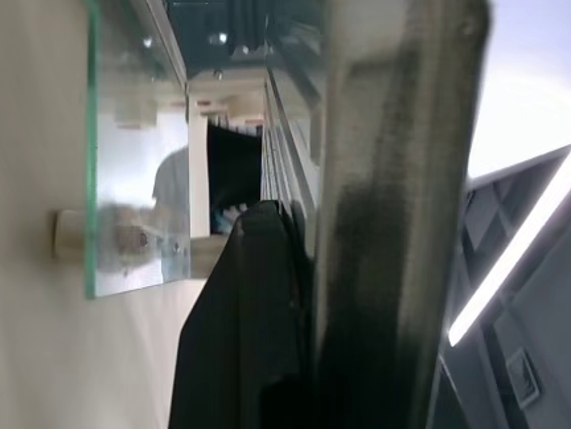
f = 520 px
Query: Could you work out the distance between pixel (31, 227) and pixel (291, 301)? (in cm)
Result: approximately 13.6 cm
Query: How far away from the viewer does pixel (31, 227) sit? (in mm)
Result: approximately 171 mm
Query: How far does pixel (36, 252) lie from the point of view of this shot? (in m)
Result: approximately 0.174 m
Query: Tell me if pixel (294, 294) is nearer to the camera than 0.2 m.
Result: yep
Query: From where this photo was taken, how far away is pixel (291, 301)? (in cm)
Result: approximately 6.6 cm
